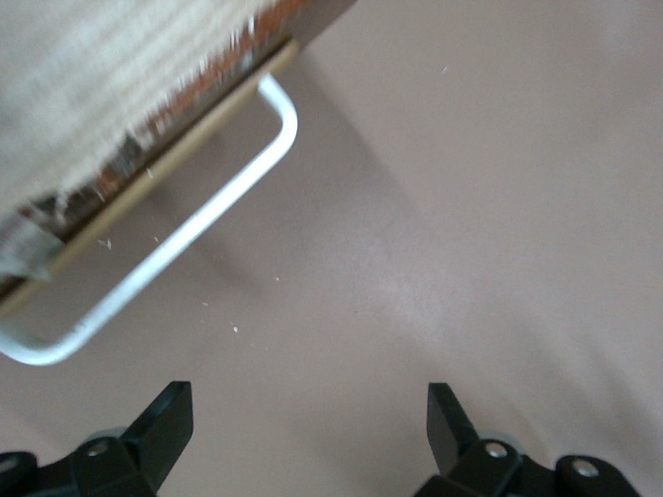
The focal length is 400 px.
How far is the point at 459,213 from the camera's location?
37.0 centimetres

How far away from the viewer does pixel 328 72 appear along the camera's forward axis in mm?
335

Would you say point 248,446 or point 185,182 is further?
point 248,446

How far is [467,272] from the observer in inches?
14.81

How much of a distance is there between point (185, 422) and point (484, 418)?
1.099ft

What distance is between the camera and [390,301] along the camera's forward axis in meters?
0.36

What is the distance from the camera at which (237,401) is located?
1.119 feet

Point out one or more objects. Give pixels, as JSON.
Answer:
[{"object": "handle", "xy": [177, 243]}]

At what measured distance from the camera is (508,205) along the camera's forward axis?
380 mm

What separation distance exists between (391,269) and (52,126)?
0.27 meters

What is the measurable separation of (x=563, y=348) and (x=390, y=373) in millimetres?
186

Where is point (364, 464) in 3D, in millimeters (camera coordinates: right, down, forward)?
(27, 196, 370)

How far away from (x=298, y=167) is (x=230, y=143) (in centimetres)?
5.8

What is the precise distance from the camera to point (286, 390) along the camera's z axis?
349 mm

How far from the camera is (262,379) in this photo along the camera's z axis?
344 millimetres

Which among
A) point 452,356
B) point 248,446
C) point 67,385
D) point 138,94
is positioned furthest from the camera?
point 452,356

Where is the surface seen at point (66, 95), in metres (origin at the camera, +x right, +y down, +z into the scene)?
(-0.091, -0.053, 0.135)

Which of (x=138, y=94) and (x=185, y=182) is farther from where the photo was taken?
(x=185, y=182)
